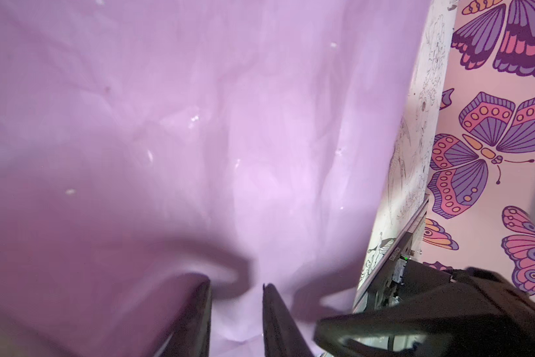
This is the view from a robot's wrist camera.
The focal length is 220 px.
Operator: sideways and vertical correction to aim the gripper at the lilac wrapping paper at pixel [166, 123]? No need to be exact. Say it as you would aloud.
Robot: eighteen millimetres left, seventy-one millimetres up
